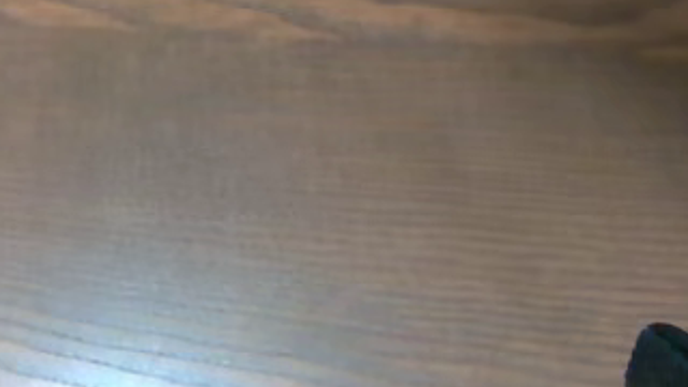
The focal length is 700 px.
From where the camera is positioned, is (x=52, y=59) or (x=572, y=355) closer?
(x=572, y=355)

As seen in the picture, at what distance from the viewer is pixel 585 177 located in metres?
0.329

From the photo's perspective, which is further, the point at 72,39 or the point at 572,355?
the point at 72,39

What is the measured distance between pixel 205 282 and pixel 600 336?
179 mm

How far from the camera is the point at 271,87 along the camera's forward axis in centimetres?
34.1

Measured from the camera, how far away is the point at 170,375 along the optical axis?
1.082 ft

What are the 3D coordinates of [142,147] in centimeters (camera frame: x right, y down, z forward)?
(-10.0, -2.3, 34.1)

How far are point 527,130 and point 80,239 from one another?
0.221 m

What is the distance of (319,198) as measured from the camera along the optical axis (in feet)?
1.097

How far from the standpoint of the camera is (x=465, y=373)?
32.4 centimetres

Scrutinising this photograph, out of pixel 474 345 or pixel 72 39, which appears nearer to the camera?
pixel 474 345

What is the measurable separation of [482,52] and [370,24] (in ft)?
0.183

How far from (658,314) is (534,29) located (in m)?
0.140

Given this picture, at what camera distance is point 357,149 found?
0.336 m

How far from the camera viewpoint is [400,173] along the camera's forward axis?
0.334m

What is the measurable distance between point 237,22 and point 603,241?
0.660ft

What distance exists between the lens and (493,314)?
1.069 feet

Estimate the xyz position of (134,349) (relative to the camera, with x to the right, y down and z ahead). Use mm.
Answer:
(-99, 73, 332)

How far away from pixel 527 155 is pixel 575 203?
0.029m

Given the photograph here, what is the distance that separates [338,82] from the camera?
0.339 metres

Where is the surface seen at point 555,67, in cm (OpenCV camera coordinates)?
(10.0, -6.0, 33.5)
